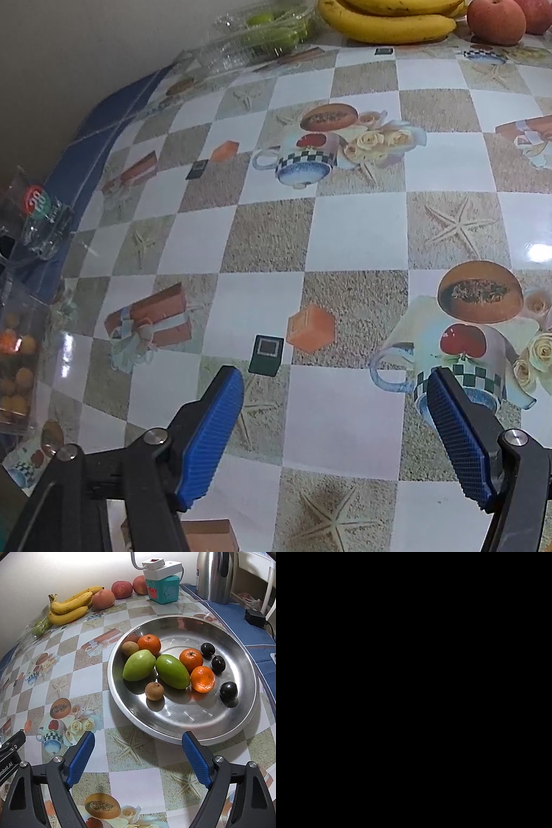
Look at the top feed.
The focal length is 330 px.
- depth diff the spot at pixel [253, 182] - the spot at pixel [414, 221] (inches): 3
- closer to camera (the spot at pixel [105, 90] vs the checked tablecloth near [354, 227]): checked tablecloth near [354, 227]
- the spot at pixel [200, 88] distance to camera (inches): 16
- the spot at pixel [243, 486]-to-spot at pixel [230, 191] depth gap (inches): 4
